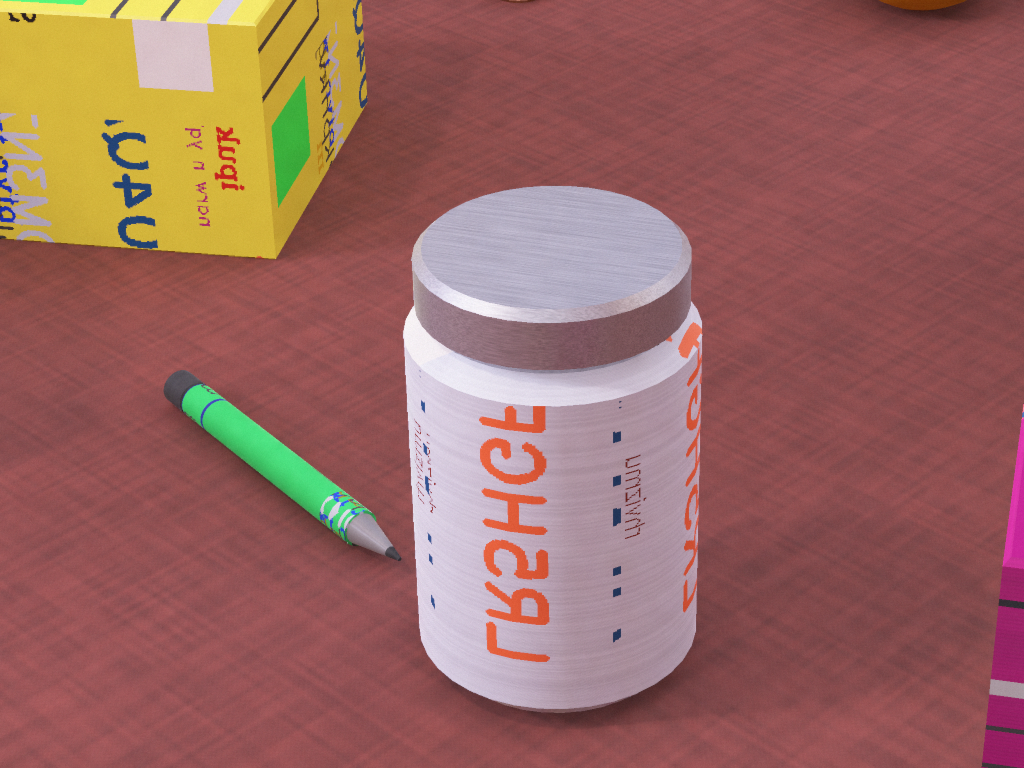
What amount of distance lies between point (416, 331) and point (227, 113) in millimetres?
209

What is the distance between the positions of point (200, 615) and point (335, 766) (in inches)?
2.59

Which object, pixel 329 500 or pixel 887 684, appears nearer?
pixel 887 684

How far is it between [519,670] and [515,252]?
93mm

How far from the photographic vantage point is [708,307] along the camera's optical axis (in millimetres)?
684

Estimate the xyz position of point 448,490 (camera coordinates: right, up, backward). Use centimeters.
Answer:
(-1.3, -2.3, -50.3)

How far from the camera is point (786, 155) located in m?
0.767

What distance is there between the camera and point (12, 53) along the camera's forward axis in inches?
27.33

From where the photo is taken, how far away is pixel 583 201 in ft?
1.686

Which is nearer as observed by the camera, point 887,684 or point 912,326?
point 887,684

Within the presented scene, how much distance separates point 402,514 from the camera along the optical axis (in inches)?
23.53

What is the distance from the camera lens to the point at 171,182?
0.706m

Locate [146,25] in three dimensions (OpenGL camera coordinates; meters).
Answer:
(-0.105, 0.103, -0.681)

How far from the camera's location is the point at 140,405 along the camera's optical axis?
25.40 inches

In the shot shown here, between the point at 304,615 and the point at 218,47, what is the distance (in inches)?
7.66

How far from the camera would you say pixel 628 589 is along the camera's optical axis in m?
0.509

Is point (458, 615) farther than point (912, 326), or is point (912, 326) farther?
point (912, 326)

